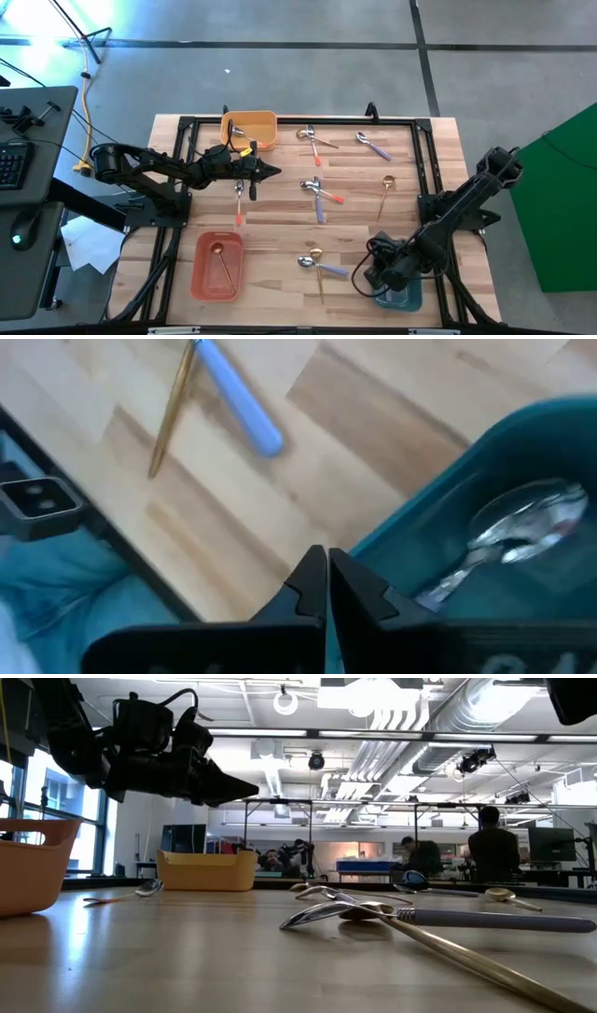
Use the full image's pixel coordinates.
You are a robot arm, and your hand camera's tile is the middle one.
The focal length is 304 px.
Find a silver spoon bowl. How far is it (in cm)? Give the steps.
Position in the image: (523, 525)
Edges: (480, 509), (509, 562)
Span in pixels = sqrt((509 - 480)^2 + (562 - 509)^2) = 60 px
True span ≈ 3.1 cm
Depth = focal length * true span / span in pixels = 304 * 3.1 / 60 = 15.7 cm
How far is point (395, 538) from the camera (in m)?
0.169
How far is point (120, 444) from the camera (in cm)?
24.6
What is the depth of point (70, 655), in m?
0.460
